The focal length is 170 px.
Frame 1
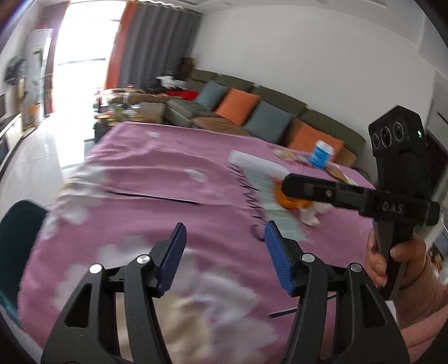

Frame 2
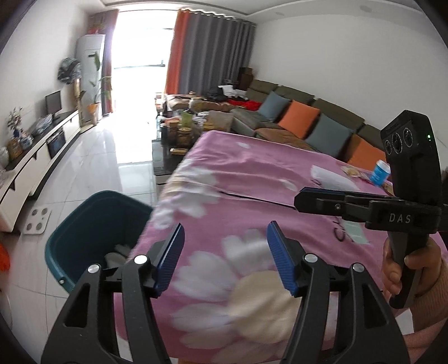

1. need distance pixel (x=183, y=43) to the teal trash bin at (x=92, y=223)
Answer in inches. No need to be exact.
Approximately 137 inches
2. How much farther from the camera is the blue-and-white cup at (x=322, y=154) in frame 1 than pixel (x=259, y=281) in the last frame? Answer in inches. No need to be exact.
12 inches
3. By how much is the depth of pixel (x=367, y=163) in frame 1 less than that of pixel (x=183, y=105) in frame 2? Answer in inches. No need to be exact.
28 inches
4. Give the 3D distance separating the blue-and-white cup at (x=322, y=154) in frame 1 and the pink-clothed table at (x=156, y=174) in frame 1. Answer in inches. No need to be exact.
Approximately 18 inches
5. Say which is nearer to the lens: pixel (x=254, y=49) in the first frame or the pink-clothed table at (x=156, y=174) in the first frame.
The pink-clothed table at (x=156, y=174) in the first frame
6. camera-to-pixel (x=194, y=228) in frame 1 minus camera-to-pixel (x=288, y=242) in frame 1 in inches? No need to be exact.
Approximately 3 inches
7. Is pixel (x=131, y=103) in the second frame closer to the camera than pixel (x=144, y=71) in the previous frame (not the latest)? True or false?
False
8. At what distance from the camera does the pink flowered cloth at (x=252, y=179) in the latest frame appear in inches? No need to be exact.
Approximately 11 inches
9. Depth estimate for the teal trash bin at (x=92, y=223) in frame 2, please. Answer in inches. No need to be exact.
Approximately 9 inches
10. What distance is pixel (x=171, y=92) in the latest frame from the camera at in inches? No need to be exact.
Approximately 115 inches
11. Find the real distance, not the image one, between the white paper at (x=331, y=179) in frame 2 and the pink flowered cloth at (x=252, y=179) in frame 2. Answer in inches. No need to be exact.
Approximately 7 inches
